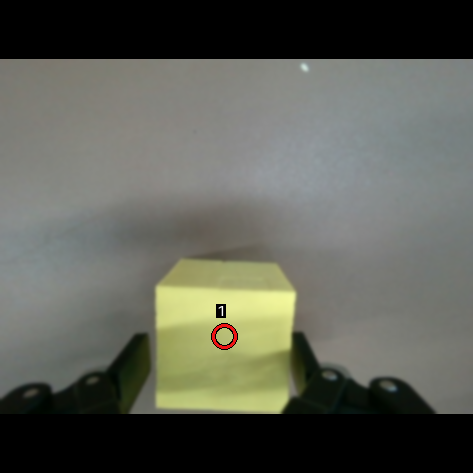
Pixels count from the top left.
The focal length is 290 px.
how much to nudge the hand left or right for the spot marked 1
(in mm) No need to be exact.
right 4 millimetres
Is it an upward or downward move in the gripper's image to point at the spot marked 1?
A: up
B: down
A
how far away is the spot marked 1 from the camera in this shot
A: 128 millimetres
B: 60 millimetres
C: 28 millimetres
A
